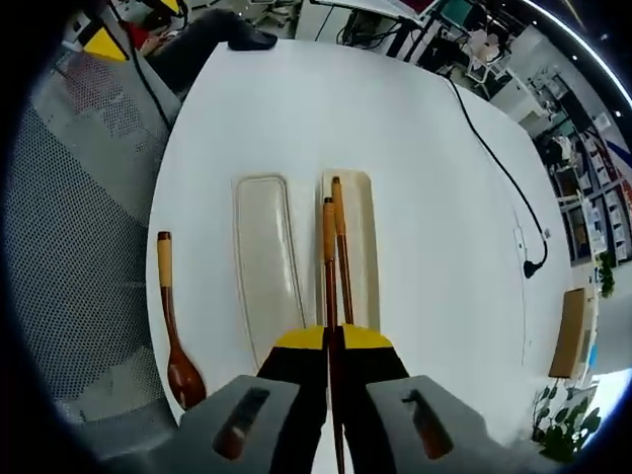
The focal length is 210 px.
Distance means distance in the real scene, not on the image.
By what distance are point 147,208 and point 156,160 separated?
6.3 centimetres

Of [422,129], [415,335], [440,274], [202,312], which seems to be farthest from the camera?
[422,129]

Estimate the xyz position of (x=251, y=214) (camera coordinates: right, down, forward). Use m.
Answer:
(-0.063, -0.022, 0.204)

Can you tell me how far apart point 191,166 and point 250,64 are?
0.228 m

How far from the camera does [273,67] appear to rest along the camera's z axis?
0.274 m

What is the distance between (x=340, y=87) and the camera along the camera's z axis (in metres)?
0.283

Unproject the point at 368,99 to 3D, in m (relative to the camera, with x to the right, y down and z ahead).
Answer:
(0.081, -0.220, 0.286)

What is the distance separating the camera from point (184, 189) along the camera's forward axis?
0.197 metres

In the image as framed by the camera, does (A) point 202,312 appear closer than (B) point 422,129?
Yes

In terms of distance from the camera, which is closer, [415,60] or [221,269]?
[221,269]

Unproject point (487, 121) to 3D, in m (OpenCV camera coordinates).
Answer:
(0.479, -0.326, 0.390)

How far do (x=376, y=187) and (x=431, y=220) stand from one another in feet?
0.281

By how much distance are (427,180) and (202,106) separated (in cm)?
33.5

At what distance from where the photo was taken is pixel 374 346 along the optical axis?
0.282 ft

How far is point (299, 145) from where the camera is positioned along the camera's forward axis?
236 millimetres

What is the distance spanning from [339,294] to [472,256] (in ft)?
0.679

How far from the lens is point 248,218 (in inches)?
7.95

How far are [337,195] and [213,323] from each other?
0.575 feet

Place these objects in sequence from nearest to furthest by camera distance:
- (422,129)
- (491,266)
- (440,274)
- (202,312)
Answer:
(202,312), (440,274), (491,266), (422,129)

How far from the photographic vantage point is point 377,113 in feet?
0.916

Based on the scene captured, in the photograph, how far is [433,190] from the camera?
259 mm

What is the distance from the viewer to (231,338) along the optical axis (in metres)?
0.170

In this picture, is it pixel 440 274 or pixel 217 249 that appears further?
pixel 440 274
